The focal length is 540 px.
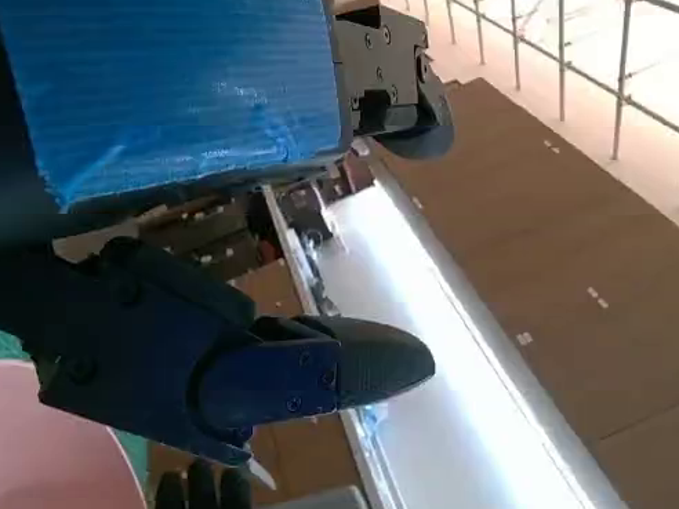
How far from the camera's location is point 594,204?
2.437 meters

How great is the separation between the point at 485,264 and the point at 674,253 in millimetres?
750

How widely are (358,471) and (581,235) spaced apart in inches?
54.78

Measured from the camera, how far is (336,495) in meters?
1.494

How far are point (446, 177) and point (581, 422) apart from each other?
1424 mm

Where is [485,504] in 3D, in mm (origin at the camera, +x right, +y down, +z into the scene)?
(522, 895, 1906)

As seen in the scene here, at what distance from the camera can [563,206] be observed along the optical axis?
247.4cm

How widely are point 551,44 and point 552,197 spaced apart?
155.3 cm

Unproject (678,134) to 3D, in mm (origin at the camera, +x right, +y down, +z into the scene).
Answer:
(1776, -629, 2782)

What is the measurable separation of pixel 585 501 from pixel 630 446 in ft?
0.748

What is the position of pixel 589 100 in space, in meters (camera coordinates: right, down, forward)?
(1.519, -0.937, 3.242)

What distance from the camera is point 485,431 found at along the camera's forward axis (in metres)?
2.073

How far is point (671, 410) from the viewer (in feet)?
5.701

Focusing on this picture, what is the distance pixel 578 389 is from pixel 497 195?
1.077 metres

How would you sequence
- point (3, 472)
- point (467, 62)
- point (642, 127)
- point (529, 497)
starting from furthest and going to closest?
point (467, 62), point (642, 127), point (529, 497), point (3, 472)

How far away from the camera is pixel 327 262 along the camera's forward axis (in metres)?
2.852

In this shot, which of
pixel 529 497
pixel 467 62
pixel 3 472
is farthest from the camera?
pixel 467 62

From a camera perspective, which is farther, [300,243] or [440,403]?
[300,243]

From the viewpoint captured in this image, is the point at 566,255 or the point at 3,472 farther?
the point at 566,255

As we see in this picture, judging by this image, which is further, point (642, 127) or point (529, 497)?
point (642, 127)

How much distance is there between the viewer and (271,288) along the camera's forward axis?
8.296 ft

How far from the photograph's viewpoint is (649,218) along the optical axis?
7.533ft

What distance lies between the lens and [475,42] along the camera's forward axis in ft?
13.683
